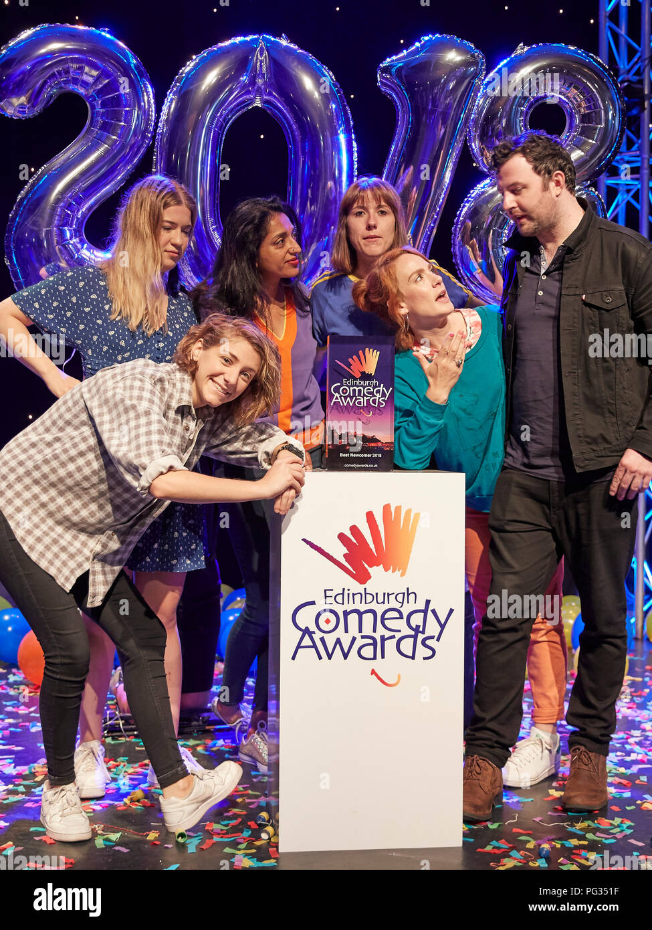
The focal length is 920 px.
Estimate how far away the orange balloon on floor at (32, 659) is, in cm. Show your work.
Edge pixels: (30, 630), (34, 687)
Physical size ≈ 22.3 cm
Size in pixels = √((34 − 30)² + (687 − 630)²) = 57 px
Depth = focal length × physical size ÷ size in pixels = 920 × 22.3 ÷ 57 = 359.9 cm
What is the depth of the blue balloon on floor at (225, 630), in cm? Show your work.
Edge pixels: (237, 607), (249, 674)
Physical size ≈ 30.8 cm
Size in pixels = √((249 − 237)² + (674 − 607)²) = 68 px
Depth = focal length × physical size ÷ size in pixels = 920 × 30.8 ÷ 68 = 416.7 cm
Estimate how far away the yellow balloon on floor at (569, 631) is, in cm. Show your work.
Edge pixels: (571, 617), (571, 648)
Physical size ≈ 13.5 cm
Size in pixels = 648 − 617 = 31 px
Depth = focal length × physical size ÷ size in pixels = 920 × 13.5 ÷ 31 = 400.6 cm
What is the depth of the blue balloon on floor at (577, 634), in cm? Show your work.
Edge pixels: (581, 614), (572, 649)
Physical size ≈ 15.6 cm
Size in pixels = √((581 − 572)² + (649 − 614)²) = 36 px
Depth = focal length × physical size ÷ size in pixels = 920 × 15.6 ÷ 36 = 398.7 cm
